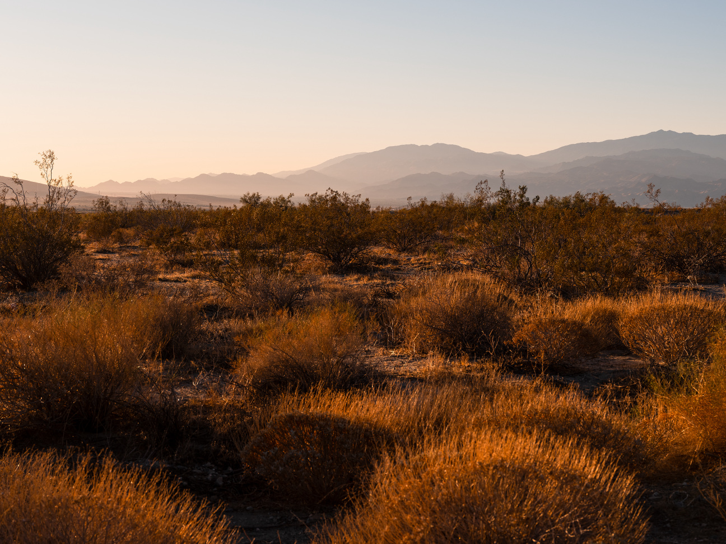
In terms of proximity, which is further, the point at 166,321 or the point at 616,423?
the point at 166,321

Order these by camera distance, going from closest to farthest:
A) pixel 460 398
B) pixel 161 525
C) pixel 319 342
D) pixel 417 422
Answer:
pixel 161 525
pixel 417 422
pixel 460 398
pixel 319 342

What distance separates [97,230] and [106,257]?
20.9ft

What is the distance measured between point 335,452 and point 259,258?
7386 millimetres

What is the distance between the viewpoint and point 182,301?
27.2 feet

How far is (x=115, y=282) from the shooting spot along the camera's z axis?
10.3m

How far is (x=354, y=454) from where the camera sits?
11.5 ft

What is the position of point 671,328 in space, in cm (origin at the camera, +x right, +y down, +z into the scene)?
(432, 79, 638)

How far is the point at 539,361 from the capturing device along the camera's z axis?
263 inches

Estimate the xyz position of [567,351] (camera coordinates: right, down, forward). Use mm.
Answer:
(3001, 1170, 6691)

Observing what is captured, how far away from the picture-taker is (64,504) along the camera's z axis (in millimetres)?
2139

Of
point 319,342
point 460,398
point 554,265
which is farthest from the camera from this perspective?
point 554,265

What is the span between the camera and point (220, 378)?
5.88 metres

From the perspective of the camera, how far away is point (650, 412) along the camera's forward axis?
4684mm

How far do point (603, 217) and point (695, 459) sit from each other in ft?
29.7

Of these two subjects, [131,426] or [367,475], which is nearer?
[367,475]

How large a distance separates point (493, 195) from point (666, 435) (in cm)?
926

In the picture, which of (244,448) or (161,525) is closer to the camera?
(161,525)

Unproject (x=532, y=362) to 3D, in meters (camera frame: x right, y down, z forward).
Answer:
(2.50, 1.34, 6.74)

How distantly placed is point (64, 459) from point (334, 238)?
499 inches

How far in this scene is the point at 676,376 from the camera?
5629 mm

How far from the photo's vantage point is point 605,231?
10656 mm

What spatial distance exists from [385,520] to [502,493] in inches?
23.4
